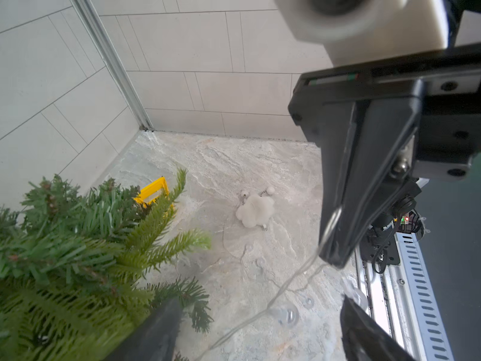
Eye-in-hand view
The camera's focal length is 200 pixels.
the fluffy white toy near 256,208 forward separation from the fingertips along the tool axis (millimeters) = 357
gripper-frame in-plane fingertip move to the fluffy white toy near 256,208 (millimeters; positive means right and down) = [-8, 173]
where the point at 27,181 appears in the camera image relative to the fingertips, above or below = above
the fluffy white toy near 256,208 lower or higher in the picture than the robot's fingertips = higher
